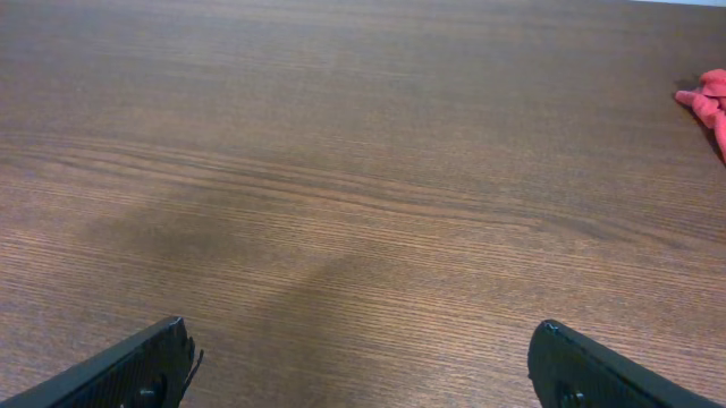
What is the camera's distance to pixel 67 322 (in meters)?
0.213

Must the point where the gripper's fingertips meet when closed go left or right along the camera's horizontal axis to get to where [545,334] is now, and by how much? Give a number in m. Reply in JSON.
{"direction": "right", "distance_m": 0.045}

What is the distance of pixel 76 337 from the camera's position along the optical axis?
0.680 ft

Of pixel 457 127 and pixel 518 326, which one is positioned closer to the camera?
pixel 518 326

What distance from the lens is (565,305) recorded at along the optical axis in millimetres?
223

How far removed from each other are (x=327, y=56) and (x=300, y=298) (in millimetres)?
281

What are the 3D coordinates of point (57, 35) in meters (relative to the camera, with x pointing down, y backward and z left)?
(-0.195, -0.425, 0.352)

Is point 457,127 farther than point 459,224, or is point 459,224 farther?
point 457,127

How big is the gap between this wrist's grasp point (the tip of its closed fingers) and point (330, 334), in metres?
0.124

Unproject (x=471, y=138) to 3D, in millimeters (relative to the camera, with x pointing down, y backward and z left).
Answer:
(-55, -318, -96)

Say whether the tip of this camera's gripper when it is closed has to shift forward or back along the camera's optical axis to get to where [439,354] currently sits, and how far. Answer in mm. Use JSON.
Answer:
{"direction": "forward", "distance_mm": 109}

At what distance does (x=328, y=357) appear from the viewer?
20.2 cm

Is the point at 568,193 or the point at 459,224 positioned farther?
the point at 568,193

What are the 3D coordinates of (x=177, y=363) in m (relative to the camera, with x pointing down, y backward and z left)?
(0.039, -0.089, 0.044)

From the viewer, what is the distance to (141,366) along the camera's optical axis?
74 mm

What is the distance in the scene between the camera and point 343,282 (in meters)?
0.231

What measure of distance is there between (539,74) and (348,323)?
330mm

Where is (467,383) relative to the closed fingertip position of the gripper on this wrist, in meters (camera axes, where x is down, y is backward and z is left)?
(0.061, -0.100, -0.058)

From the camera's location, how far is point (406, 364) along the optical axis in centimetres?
20.0

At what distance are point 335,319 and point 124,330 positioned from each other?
4.79 inches

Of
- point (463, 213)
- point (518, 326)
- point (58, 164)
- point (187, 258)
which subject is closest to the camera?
point (518, 326)

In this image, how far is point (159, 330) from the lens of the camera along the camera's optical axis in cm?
8.3

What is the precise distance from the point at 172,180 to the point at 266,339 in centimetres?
15.1

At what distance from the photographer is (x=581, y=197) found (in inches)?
10.91

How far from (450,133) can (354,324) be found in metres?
0.189

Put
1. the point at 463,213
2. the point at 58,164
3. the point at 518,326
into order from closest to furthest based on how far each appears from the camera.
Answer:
the point at 518,326 < the point at 463,213 < the point at 58,164

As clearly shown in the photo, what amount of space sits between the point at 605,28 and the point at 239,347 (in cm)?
53.5
